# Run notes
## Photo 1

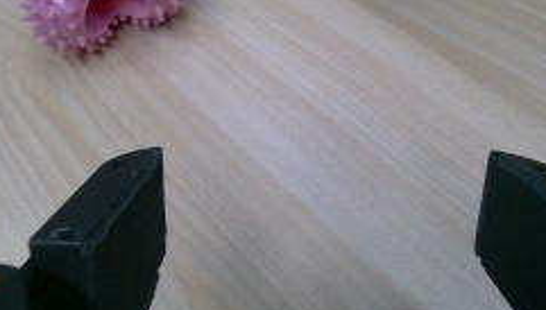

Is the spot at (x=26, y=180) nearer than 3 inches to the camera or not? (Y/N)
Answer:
N
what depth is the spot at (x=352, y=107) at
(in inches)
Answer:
6.4 inches
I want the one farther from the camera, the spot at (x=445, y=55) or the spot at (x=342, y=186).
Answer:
the spot at (x=445, y=55)
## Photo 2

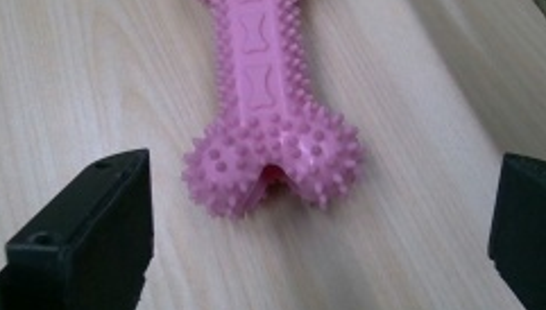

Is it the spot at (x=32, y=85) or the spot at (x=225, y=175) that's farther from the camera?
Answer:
the spot at (x=32, y=85)
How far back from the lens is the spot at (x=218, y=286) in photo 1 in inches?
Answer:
5.3 inches
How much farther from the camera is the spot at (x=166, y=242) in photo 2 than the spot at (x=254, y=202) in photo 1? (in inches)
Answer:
1.1 inches
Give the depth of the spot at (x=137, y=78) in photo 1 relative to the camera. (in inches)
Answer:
7.0 inches
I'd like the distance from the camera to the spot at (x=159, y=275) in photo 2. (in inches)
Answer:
6.8 inches
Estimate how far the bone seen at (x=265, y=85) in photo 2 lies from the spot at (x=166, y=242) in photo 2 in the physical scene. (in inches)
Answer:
2.6 inches
